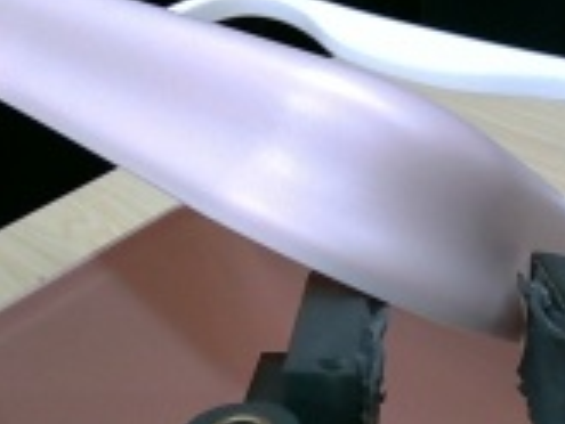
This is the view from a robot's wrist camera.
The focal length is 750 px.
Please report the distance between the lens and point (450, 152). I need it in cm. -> 9.0
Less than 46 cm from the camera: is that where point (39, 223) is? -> No.
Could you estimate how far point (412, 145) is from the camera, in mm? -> 89
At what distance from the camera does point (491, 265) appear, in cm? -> 9.4
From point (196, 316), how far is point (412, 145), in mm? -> 272
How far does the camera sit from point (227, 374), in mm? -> 372
